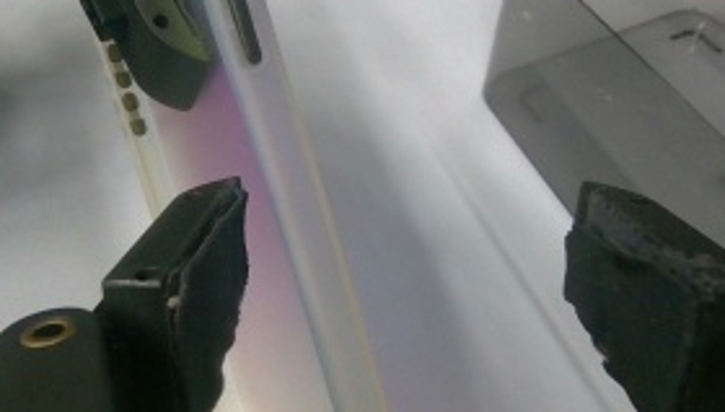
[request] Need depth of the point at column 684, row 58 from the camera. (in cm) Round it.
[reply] approx. 33 cm
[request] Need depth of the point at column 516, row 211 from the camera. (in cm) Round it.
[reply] approx. 28 cm
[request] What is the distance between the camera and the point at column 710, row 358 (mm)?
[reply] approx. 67 mm
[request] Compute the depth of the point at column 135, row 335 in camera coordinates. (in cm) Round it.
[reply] approx. 7 cm
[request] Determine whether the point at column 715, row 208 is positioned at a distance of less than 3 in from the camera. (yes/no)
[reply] no
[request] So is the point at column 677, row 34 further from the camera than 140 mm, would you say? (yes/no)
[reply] yes
